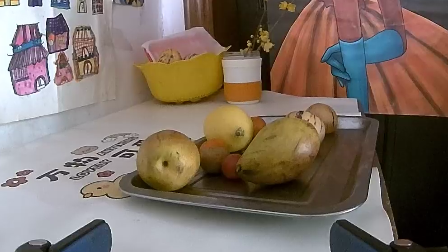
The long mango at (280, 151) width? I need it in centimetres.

approximately 4.9 cm

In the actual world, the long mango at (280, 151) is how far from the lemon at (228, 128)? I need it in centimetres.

approximately 11.2 cm

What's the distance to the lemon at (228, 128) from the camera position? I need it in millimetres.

approximately 363 mm

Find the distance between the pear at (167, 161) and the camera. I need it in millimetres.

approximately 263 mm

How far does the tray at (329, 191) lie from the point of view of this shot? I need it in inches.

approximately 10.2 in

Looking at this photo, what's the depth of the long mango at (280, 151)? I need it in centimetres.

approximately 26.1 cm

